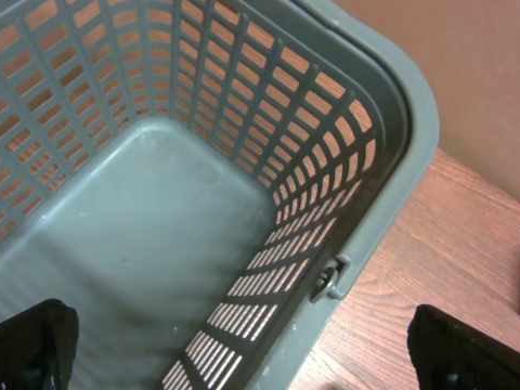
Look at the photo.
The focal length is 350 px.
Input: Approach-axis distance from fingertips to the grey basket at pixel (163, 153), please. [mm] A rough figure will do.
Output: Roughly 371mm.
Input: The grey basket is to the right of the end effector, true? (Y/N)
Output: N
